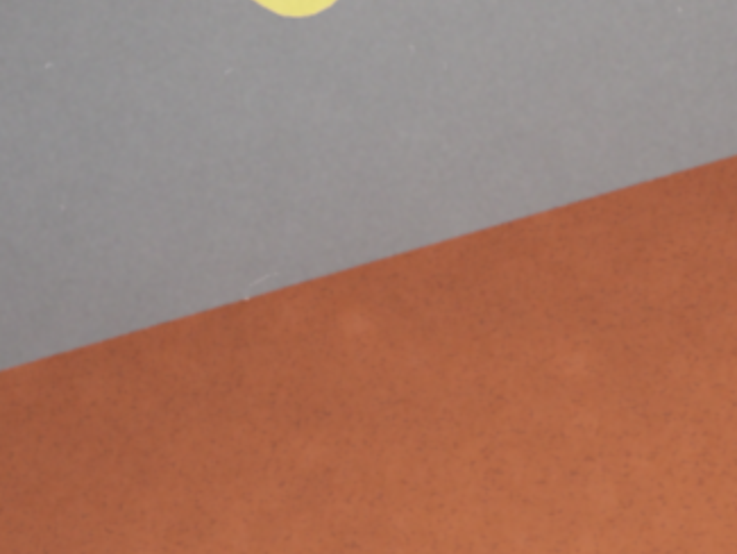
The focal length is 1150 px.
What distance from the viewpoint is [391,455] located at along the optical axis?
0.84 metres

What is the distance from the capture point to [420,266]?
1.02 meters

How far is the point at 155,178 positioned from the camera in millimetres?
491

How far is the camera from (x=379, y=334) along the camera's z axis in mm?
957

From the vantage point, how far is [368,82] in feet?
1.56
